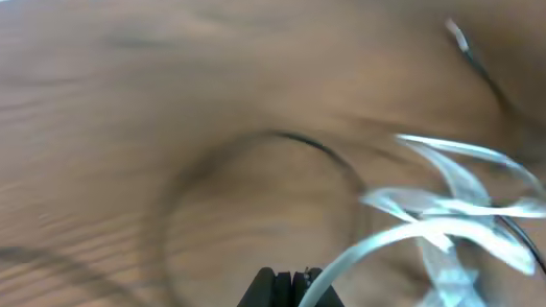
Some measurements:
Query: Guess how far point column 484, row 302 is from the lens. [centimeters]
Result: Somewhere near 27.4 cm.
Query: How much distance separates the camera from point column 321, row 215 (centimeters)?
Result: Estimated at 30.0 cm.
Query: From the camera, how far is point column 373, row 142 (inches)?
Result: About 13.0 in.
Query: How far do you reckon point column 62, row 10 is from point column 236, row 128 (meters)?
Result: Straight line: 0.233 m.
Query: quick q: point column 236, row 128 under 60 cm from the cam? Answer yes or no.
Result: Yes
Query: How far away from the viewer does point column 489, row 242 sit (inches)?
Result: Depth: 11.6 in.
